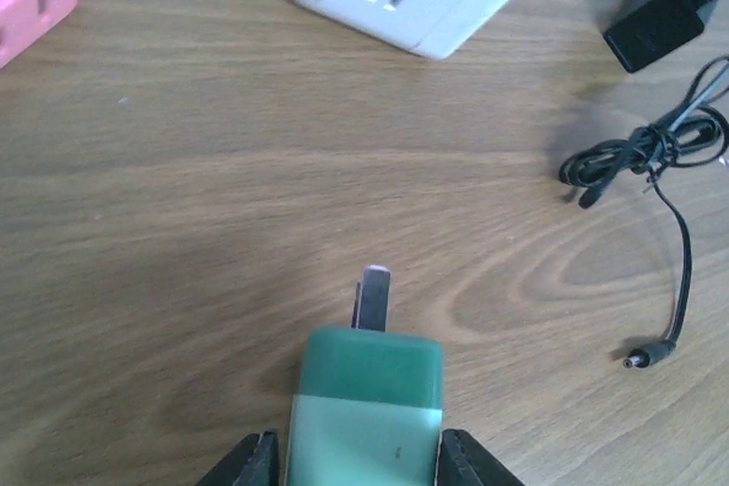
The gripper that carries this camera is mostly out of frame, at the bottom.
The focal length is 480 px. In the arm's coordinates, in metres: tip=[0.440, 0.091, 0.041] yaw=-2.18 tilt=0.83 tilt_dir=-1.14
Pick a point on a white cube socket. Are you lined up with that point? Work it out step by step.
White cube socket: at (427, 23)
Going straight down, the gripper lands at: (357, 462)
Error right in the picture ≈ 0.031 m
Error up in the picture ≈ 0.124 m
Picture right, in the arm's axes = (cos(yaw), sin(yaw)) = (cos(-2.18), sin(-2.18)) = (-0.572, -0.820)
Picture up, in the arm's axes = (-sin(yaw), cos(yaw)) = (0.820, -0.572)
Move = error right × picture right + error up × picture up = 0.031 × (-0.572, -0.820) + 0.124 × (0.820, -0.572) = (0.084, -0.096) m
Goal = tip + move = (0.440, 0.091) + (0.084, -0.096) = (0.524, -0.005) m
Length of the move = √(0.084² + (-0.096)²) = 0.128 m
Lined up (within 0.02 m)? 0.128 ≥ 0.02, so no
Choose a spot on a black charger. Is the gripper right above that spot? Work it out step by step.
Black charger: at (657, 21)
Going straight down, the gripper lands at: (357, 462)
Error right in the picture ≈ 0.159 m
Error up in the picture ≈ 0.177 m
Picture right, in the arm's axes = (cos(yaw), sin(yaw)) = (cos(-2.18), sin(-2.18)) = (-0.572, -0.820)
Picture up, in the arm's axes = (-sin(yaw), cos(yaw)) = (0.820, -0.572)
Move = error right × picture right + error up × picture up = 0.159 × (-0.572, -0.820) + 0.177 × (0.820, -0.572) = (0.054, -0.232) m
Goal = tip + move = (0.440, 0.091) + (0.054, -0.232) = (0.494, -0.141) m
Length of the move = √(0.054² + (-0.232)²) = 0.238 m
Lined up (within 0.02 m)? 0.238 ≥ 0.02, so no
